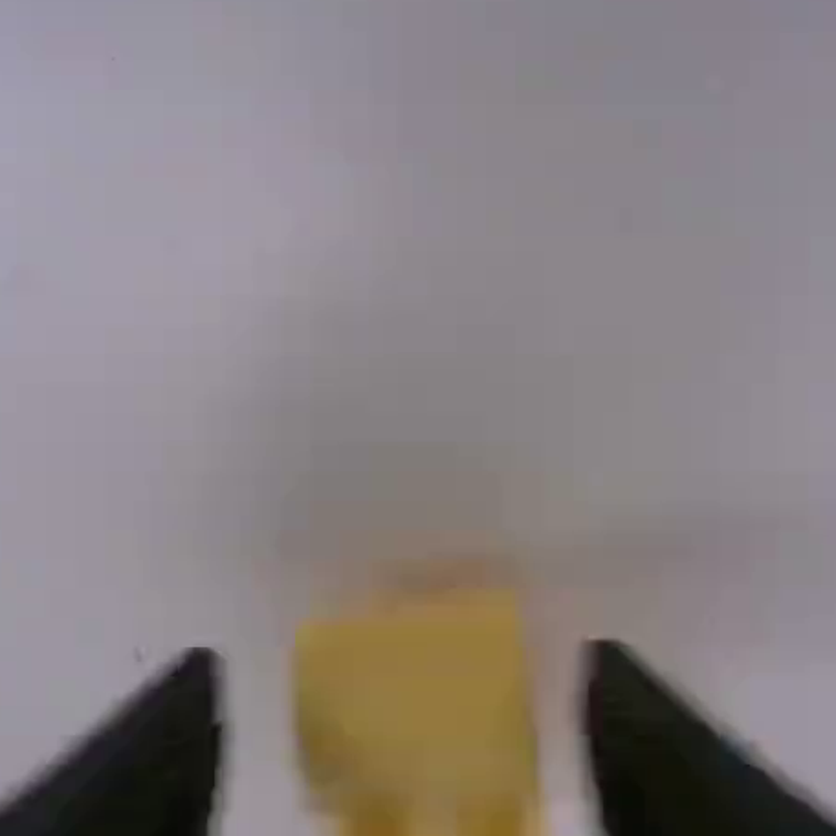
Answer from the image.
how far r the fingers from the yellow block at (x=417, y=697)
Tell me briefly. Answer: Right now, the yellow block at (x=417, y=697) is 6 millimetres from the gripper tips.
